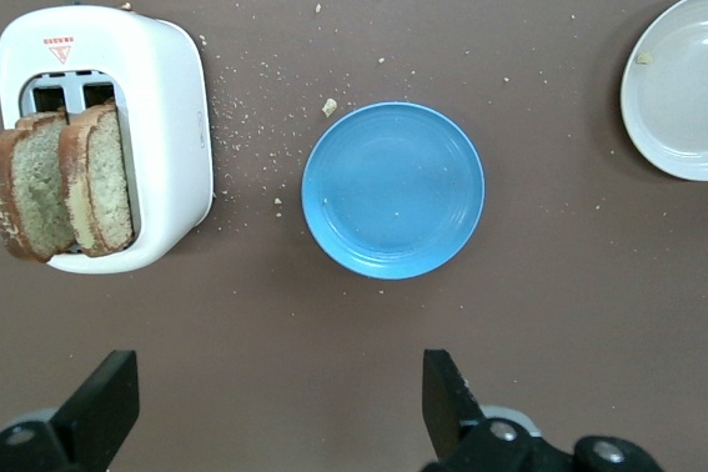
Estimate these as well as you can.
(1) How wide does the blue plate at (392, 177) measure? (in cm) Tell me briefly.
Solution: The blue plate at (392, 177) is approximately 19.7 centimeters in width.
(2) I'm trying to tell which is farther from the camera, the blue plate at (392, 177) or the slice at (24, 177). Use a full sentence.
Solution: Of the blue plate at (392, 177) and the slice at (24, 177), the one farther from the camera is the blue plate.
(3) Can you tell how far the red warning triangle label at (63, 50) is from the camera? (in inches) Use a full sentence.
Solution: The z-distance from the camera to the red warning triangle label at (63, 50) is 14.7 inches.
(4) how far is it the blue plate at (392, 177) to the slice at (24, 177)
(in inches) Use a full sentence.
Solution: From the blue plate at (392, 177) to the slice at (24, 177) it is 13.9 inches.
